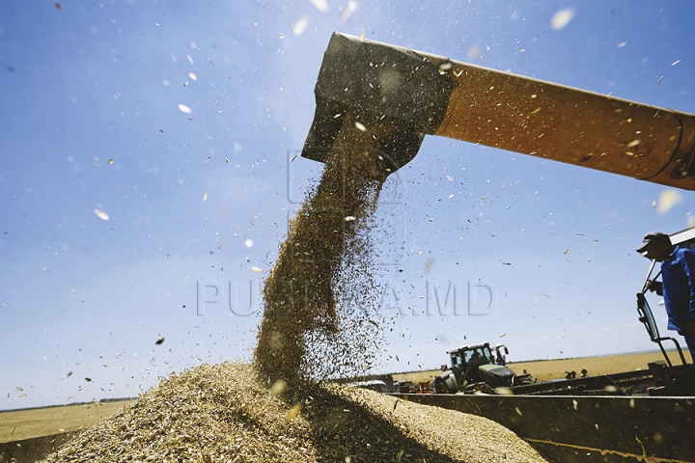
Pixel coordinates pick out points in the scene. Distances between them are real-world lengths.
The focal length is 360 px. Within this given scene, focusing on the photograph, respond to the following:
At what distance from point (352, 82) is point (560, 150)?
1.56 meters

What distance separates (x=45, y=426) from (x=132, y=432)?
29476 mm

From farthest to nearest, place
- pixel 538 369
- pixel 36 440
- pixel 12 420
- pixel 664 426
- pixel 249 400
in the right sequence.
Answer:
pixel 538 369 > pixel 12 420 > pixel 36 440 > pixel 249 400 > pixel 664 426

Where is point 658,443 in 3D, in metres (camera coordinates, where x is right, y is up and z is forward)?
(2.06, -1.40, 2.39)

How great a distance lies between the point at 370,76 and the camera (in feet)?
8.22

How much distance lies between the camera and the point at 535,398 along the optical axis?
3391 millimetres

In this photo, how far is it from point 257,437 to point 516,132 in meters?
2.87

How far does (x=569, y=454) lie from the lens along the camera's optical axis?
9.82ft

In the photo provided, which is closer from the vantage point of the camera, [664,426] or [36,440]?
[664,426]

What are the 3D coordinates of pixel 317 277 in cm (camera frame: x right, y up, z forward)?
(-31, -47, 370)

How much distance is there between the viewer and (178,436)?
2520 millimetres

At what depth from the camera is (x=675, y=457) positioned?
2.30 m

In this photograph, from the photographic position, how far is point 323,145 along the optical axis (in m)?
3.24

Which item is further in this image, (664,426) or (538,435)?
(538,435)

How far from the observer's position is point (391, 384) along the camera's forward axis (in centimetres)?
1309

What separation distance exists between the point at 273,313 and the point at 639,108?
11.7ft

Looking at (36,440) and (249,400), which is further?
(36,440)

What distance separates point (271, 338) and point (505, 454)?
243 centimetres

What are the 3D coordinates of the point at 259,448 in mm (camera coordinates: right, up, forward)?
(-613, -1504, 2500)

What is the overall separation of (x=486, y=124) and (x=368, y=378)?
9.59 ft

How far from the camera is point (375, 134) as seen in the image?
9.37ft

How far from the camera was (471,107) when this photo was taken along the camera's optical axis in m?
2.47

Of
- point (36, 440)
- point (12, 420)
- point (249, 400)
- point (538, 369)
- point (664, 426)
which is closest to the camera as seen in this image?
point (664, 426)
